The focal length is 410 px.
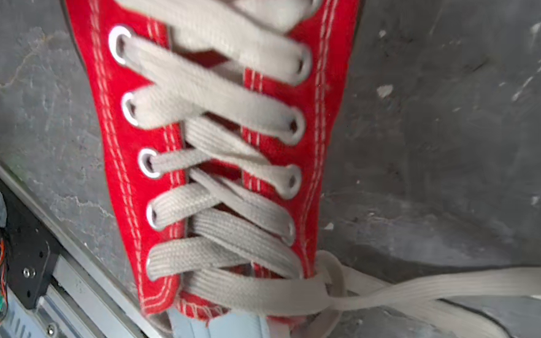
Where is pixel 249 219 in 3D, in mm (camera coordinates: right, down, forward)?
(-7, 14, 119)

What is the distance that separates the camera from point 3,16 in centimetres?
41.3

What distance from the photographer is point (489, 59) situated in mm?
207

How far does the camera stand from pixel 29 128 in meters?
0.381

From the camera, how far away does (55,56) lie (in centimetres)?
36.9

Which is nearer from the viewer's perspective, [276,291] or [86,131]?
[276,291]

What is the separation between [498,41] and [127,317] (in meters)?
0.289

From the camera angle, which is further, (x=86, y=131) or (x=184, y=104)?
(x=86, y=131)

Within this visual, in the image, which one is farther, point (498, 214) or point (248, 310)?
point (498, 214)

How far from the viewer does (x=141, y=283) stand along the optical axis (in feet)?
0.419

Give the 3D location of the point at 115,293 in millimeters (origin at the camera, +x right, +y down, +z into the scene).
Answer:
(-125, 94, 313)

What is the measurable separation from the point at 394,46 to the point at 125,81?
157mm

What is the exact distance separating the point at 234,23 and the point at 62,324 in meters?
0.331

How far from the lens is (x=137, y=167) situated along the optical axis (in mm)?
121

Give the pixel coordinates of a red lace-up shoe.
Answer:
[224, 89]

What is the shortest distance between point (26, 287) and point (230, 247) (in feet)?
1.096

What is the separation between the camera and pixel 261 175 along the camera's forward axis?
116mm

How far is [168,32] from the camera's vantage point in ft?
0.356
